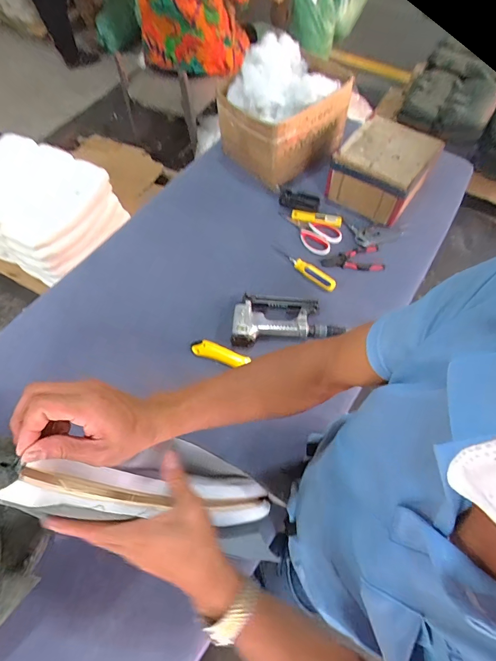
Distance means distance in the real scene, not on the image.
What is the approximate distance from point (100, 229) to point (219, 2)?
1375 mm

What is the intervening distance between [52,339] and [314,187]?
29.62 inches

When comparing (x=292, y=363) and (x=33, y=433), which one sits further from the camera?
(x=292, y=363)

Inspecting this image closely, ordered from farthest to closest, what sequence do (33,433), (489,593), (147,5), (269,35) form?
1. (147,5)
2. (269,35)
3. (33,433)
4. (489,593)

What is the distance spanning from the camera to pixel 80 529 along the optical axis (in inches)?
12.57

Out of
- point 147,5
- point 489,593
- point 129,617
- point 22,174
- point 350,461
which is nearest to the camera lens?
point 489,593

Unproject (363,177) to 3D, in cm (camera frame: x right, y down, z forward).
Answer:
(28.0, -37.3, 83.9)

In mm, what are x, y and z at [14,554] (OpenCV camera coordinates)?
(-333, 320, 491)

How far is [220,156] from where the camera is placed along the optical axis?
1034mm

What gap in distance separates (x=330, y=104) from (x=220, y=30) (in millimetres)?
1486

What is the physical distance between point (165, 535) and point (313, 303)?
0.595 m

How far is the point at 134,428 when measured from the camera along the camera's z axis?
0.326 metres

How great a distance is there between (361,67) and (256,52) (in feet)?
4.450

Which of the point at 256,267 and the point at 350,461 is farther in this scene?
the point at 256,267

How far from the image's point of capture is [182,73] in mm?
1650

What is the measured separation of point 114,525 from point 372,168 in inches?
33.49

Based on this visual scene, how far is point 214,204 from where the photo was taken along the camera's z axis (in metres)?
0.924

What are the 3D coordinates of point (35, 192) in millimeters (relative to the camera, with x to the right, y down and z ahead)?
(-893, -578, 1446)

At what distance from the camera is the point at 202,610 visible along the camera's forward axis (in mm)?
337

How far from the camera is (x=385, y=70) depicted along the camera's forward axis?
1.807 meters

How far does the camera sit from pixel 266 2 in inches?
72.52

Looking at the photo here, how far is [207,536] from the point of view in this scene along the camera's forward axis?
339mm

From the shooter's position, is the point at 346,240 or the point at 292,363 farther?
the point at 346,240
